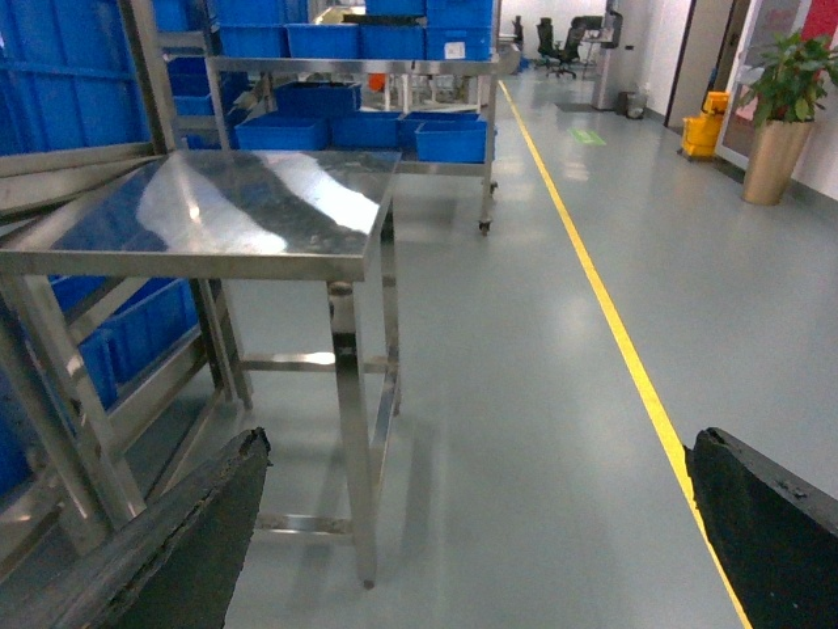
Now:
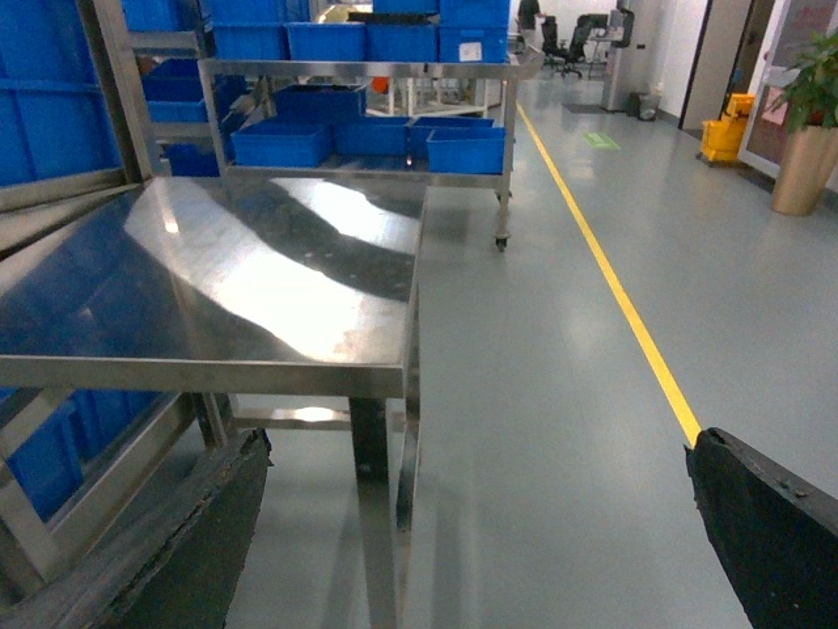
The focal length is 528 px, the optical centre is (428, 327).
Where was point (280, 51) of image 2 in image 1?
[281, 50]
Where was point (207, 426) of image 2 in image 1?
[217, 371]
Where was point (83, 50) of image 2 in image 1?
[121, 45]
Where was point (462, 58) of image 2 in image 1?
[447, 56]
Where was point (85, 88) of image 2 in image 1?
[122, 76]
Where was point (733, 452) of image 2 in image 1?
on the gripper
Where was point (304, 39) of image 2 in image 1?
[302, 39]
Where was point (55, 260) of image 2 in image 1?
[108, 203]
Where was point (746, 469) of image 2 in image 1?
on the gripper
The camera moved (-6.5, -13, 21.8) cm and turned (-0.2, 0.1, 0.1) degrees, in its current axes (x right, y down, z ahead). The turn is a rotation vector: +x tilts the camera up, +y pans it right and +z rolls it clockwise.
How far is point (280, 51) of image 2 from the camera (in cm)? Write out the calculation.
Match in image 1: (281, 50)
Lens distortion: small
Corrected for the turn = (281, 50) rotated by (0.2, -0.1, -0.1) degrees = (279, 48)
Parallax in y = 48 - 51 = -3 px, too small to triangulate
Depth: about 242.6 cm
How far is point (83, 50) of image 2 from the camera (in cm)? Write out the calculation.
Match in image 1: (121, 45)
Lens distortion: small
Corrected for the turn = (121, 45) rotated by (0.2, -0.1, -0.1) degrees = (119, 43)
Parallax in x = 119 - 83 = 36 px
Pixels from centre = 119 - 428 = -309 px
Depth = (focal length * move right - pixels from centre * move ahead) / parallax = (528 * (-6.5) - (-309) * 21.8) / 36 = (-3432 - (-6736.2)) / 36 = 3304.2 / 36 = 91.8 cm
